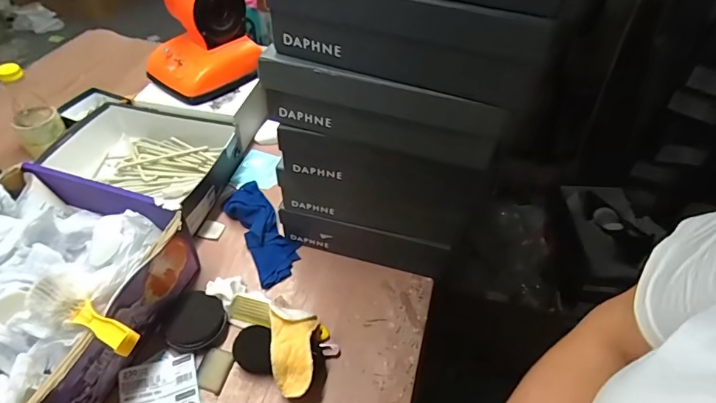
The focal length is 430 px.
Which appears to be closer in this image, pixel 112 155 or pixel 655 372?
pixel 655 372

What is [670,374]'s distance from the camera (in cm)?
23.3

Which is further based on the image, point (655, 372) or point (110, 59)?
point (110, 59)

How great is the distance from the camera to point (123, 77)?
1.214 meters

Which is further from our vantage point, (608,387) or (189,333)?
(189,333)

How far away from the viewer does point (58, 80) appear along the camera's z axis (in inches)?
45.01

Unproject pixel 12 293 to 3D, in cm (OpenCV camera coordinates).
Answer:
(-45.7, 12.1, 56.9)

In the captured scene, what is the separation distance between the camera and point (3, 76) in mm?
797

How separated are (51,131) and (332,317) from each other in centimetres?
70.0

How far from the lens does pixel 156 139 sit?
93.2 centimetres

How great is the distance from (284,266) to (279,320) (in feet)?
0.452

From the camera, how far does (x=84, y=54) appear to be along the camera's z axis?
1165mm

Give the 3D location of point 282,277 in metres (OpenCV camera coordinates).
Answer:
(-0.130, 0.130, 0.740)

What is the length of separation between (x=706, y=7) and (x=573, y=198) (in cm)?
55.2

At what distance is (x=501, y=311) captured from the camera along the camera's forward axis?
3.515ft

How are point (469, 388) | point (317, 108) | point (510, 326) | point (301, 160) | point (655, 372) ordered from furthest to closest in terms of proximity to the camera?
point (469, 388), point (510, 326), point (301, 160), point (317, 108), point (655, 372)

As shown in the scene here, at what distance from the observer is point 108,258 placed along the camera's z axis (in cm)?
63.2

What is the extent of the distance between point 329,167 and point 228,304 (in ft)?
0.892

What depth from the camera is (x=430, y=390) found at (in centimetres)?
150.1

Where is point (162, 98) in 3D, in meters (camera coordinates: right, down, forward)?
(-0.404, -0.212, 0.887)

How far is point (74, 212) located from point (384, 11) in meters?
0.614

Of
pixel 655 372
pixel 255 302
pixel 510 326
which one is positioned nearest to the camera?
pixel 655 372

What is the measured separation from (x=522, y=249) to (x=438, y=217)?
2.196ft
